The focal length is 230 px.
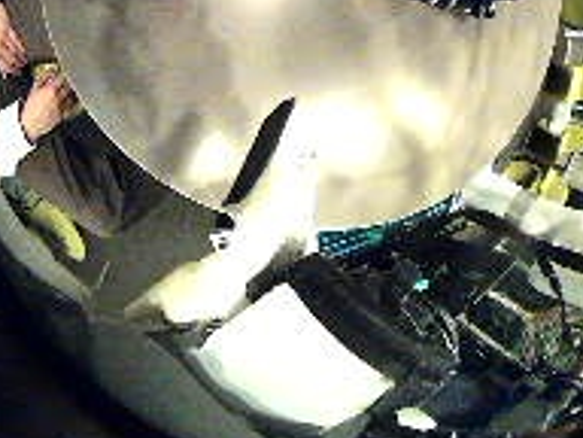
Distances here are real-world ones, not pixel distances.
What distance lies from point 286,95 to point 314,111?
0.090 feet

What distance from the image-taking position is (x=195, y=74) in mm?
139

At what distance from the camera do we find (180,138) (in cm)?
17.1

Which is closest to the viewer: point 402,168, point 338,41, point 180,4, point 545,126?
point 180,4

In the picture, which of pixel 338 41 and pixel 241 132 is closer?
pixel 338 41

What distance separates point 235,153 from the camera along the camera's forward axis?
7.40 inches

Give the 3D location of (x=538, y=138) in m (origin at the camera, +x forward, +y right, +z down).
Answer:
(1.849, 3.103, -0.523)

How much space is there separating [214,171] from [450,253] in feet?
1.713

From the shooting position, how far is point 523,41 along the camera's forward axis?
6.65 inches

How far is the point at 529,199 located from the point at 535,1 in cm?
39.9

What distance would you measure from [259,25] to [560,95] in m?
3.267

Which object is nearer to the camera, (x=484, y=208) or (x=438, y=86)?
(x=438, y=86)

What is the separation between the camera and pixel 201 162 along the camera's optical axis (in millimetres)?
188

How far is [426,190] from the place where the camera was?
0.997ft

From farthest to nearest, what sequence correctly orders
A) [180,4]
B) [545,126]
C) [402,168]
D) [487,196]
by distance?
[545,126], [487,196], [402,168], [180,4]

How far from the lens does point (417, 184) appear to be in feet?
0.938

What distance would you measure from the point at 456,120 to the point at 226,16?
11.41 inches

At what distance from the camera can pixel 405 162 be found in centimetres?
25.0

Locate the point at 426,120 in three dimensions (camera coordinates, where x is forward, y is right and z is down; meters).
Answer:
(0.215, 0.149, -0.097)

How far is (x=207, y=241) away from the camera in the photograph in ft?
4.620

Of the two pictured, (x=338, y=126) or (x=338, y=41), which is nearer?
(x=338, y=41)

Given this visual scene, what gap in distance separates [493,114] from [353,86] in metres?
0.281

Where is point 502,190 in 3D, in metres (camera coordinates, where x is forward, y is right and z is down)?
(0.375, 0.418, -0.001)
